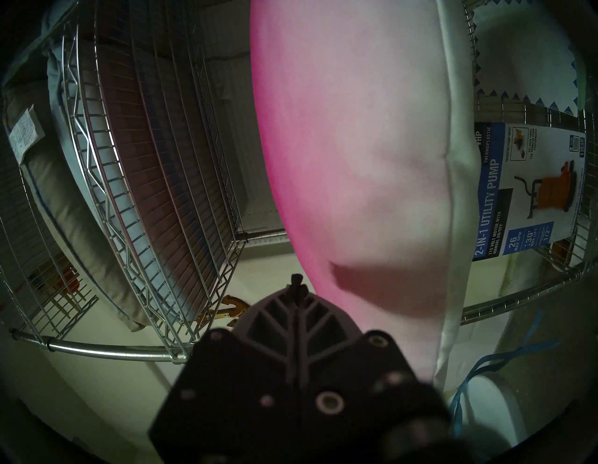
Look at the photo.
Input: point column 220, row 247 vs point column 139, row 407, which is further away
Output: point column 139, row 407
Input: distance from point column 139, row 160 to point column 483, row 123?
Output: 0.455m
Input: dist point column 139, row 407 to point column 120, row 376?
Output: 0.396m
Input: Find the real distance, not the image one, between point column 220, row 247 and point column 500, row 229.
Output: 0.563m
Input: Does the camera see point column 500, row 229 at a greater distance than point column 483, row 123? Yes or no?
Output: yes
Input: the depth at point column 231, row 57?
Output: 0.636m
Input: If I'm looking through this camera, how far away is point column 120, row 376?
Output: 1.155m
Input: I'd like the distance from the camera to point column 139, row 160.
Output: 0.302m
